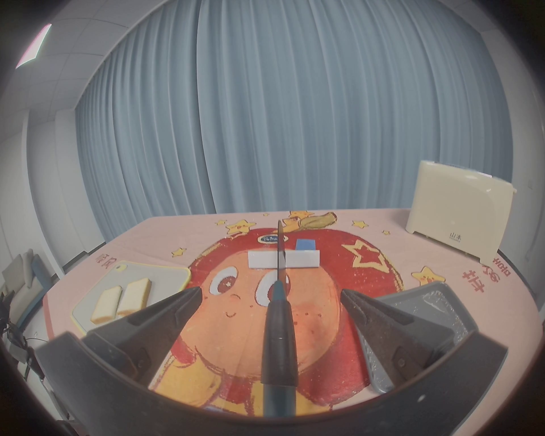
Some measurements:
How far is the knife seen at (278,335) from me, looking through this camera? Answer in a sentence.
From the viewpoint of this photo, the knife seen at (278,335) is 8.3 centimeters away.
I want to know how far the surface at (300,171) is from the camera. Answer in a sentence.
The surface at (300,171) has a depth from the camera of 84.9 centimeters.
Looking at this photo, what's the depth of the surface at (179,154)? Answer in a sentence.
The surface at (179,154) lies at roughly 92.7 centimeters from the camera.
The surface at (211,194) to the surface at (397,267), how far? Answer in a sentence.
distance from the surface at (211,194) to the surface at (397,267) is roughly 108.7 centimeters
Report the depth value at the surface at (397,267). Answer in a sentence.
From the lens, the surface at (397,267) is about 18.5 centimeters away.
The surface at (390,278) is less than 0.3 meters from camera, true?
Yes.
